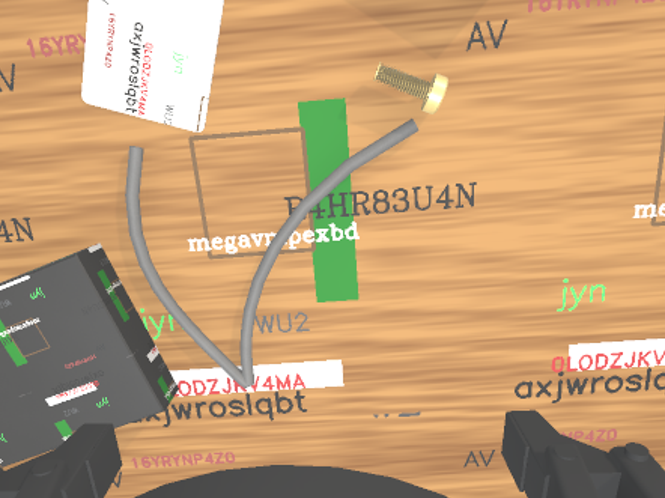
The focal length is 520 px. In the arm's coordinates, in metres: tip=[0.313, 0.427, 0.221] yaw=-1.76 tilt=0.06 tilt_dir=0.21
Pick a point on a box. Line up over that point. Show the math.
Box: pixel (30, 367)
Where the gripper would land: (326, 289)
Error right in the image: about -0.140 m
Error up in the image: about -0.027 m
Image right, in the arm's axes = (cos(yaw), sin(yaw)) = (cos(-1.76), sin(-1.76)) = (-0.188, -0.982)
Image up, in the arm's axes = (-sin(yaw), cos(yaw)) = (0.982, -0.188)
Move = error right * image right + error up * image up = -0.140 * (-0.188, -0.982) + (-0.027) * (0.982, -0.188) = (0.000, 0.143) m
Target = tip + move = (0.313, 0.427) + (0.000, 0.143) = (0.313, 0.570) m
Length of the move = sqrt(0.000^2 + 0.143^2) = 0.143 m
Lined up before the move (within 0.02 m)? 0.143 >= 0.02, so no
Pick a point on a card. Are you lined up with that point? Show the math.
Card: pixel (157, 5)
Where the gripper would land: (326, 289)
Error right in the image: about -0.065 m
Error up in the image: about 0.124 m
Image right, in the arm's axes = (cos(yaw), sin(yaw)) = (cos(-1.76), sin(-1.76)) = (-0.188, -0.982)
Image up, in the arm's axes = (-sin(yaw), cos(yaw)) = (0.982, -0.188)
Move = error right * image right + error up * image up = -0.065 * (-0.188, -0.982) + 0.124 * (0.982, -0.188) = (0.134, 0.041) m
Target = tip + move = (0.313, 0.427) + (0.134, 0.041) = (0.447, 0.468) m
Length of the move = sqrt(0.134^2 + 0.041^2) = 0.140 m
Lined up (within 0.02 m)? 0.140 >= 0.02, so no
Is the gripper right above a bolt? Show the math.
Bolt: pixel (416, 86)
Where the gripper would land: (326, 289)
Error right in the image: about 0.040 m
Error up in the image: about 0.090 m
Image right, in the arm's axes = (cos(yaw), sin(yaw)) = (cos(-1.76), sin(-1.76)) = (-0.188, -0.982)
Image up, in the arm's axes = (-sin(yaw), cos(yaw)) = (0.982, -0.188)
Move = error right * image right + error up * image up = 0.040 * (-0.188, -0.982) + 0.090 * (0.982, -0.188) = (0.081, -0.056) m
Target = tip + move = (0.313, 0.427) + (0.081, -0.056) = (0.394, 0.371) m
Length of the move = sqrt(0.081^2 + (-0.056)^2) = 0.098 m
Lined up (within 0.02 m)? 0.098 >= 0.02, so no
